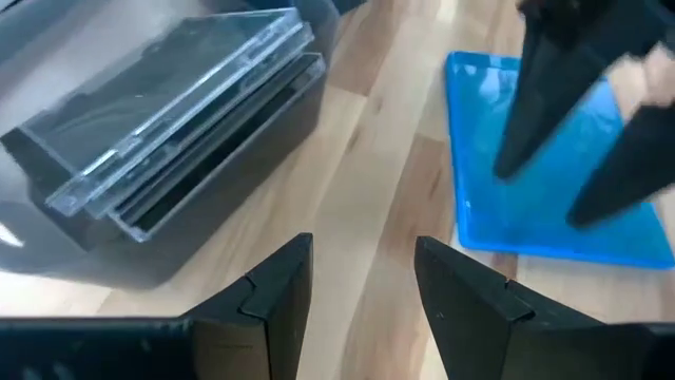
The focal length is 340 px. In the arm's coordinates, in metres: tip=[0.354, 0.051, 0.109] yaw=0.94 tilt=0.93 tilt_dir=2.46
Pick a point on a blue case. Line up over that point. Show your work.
Blue case: at (509, 214)
Where the gripper would land: (347, 322)
Offset right in the image ≈ 0.109 m
Offset up in the image ≈ 0.069 m
Image right, in the arm's axes = (cos(yaw), sin(yaw)) = (cos(0.94), sin(0.94)) = (0.590, 0.808)
Image up, in the arm's axes = (-sin(yaw), cos(yaw)) = (-0.808, 0.590)
Move = offset right × image right + offset up × image up = 0.109 × (0.590, 0.808) + 0.069 × (-0.808, 0.590) = (0.009, 0.129) m
Target = tip + move = (0.354, 0.051) + (0.009, 0.129) = (0.363, 0.180) m
Distance to move = √(0.009² + 0.129²) = 0.129 m
Lined up before the move (within 0.02 m)? 0.129 ≥ 0.02, so no
